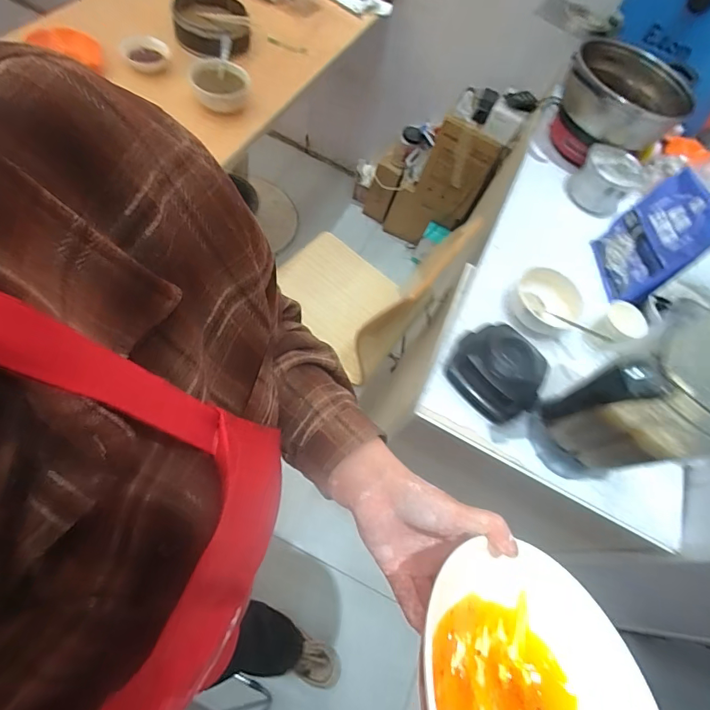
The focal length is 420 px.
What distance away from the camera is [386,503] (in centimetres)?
31.3

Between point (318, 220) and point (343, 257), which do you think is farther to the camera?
point (318, 220)

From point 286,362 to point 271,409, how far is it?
81 mm

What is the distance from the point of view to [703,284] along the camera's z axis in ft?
2.655

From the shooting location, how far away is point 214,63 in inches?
39.43

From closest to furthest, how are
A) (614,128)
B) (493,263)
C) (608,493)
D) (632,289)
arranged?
(608,493)
(632,289)
(614,128)
(493,263)

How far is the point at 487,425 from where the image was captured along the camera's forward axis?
0.665 meters

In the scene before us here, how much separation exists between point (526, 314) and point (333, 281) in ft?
2.238

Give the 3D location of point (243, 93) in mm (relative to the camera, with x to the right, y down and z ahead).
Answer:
(-268, -628, 1003)

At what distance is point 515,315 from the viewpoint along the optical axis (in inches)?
30.31

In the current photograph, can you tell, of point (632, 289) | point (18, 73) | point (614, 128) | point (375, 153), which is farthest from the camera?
point (375, 153)

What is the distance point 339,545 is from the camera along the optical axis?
4.310ft

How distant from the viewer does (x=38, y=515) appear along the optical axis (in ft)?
0.486

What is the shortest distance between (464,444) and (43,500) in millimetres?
583

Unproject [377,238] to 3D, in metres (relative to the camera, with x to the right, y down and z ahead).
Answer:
(0.108, -0.574, 2.048)

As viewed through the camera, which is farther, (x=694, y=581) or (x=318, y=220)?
(x=318, y=220)

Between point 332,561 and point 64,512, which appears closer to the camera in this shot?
point 64,512

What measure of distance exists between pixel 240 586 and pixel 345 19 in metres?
1.670

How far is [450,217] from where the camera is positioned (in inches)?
68.86

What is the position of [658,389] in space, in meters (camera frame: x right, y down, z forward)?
(0.316, 0.036, 0.434)

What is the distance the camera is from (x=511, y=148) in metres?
1.398

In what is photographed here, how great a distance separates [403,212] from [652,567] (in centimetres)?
159.3

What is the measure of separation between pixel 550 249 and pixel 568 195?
0.145m
